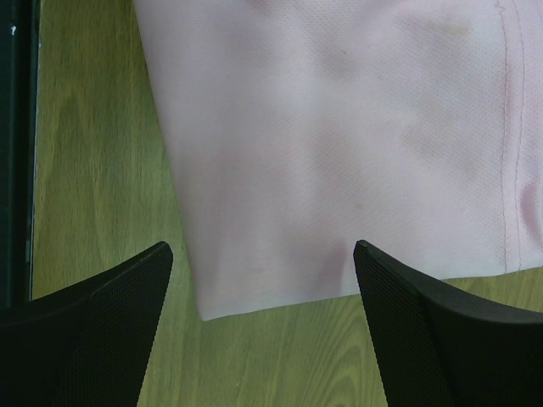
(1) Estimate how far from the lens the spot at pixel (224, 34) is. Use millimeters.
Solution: 163 millimetres
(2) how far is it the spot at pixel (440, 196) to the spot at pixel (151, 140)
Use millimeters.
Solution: 159 millimetres
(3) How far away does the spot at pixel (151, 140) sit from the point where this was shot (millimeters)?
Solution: 172 millimetres
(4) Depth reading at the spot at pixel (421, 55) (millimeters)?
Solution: 167 millimetres
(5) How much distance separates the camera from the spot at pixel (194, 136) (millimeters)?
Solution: 172 millimetres
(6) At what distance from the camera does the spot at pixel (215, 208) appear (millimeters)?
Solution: 180 millimetres
